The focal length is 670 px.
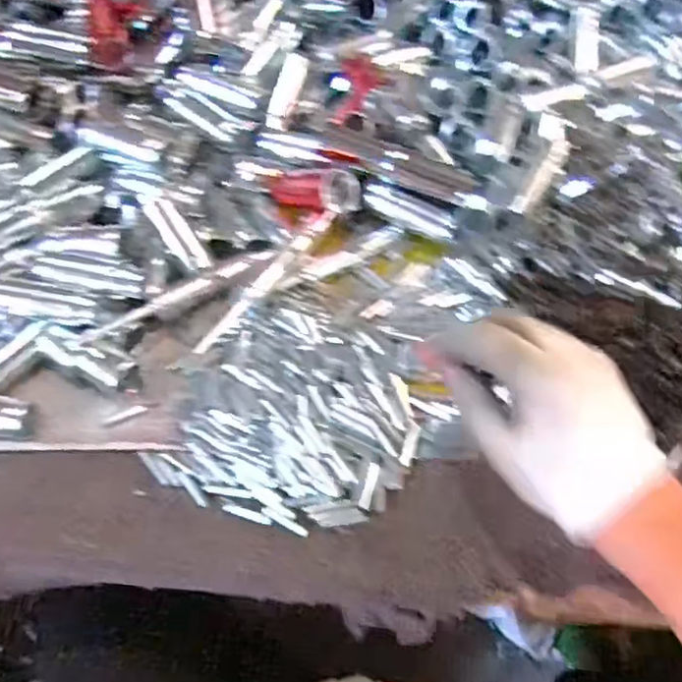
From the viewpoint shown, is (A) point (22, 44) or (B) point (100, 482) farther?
(A) point (22, 44)

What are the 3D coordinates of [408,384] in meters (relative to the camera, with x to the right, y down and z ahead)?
(0.044, 0.029, 0.439)

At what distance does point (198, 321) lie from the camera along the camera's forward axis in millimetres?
479

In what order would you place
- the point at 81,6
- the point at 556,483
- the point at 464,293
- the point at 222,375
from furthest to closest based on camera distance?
the point at 81,6 → the point at 464,293 → the point at 222,375 → the point at 556,483

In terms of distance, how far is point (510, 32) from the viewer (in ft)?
1.91

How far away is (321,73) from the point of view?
0.57 m

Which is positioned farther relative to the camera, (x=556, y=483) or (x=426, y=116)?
(x=426, y=116)

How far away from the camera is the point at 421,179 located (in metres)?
0.51

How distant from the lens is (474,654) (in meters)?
0.89

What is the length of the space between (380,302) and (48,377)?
0.24 m

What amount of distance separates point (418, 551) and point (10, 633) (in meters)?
0.61

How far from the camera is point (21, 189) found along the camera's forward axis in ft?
1.62

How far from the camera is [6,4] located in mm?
613

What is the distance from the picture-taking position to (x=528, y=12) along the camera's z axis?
588 mm

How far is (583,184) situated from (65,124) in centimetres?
40.0

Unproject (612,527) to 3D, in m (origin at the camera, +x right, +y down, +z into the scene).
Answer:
(0.119, 0.082, 0.295)

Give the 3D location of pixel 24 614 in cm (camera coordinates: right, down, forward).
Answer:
(-37.3, 32.2, 79.0)

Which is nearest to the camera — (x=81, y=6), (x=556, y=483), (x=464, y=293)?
(x=556, y=483)

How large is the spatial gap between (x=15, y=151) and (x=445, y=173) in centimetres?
33.3

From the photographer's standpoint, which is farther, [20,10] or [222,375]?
[20,10]

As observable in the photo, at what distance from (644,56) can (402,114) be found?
0.733 ft

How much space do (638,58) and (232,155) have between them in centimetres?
35.3

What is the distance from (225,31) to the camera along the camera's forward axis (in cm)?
56.9
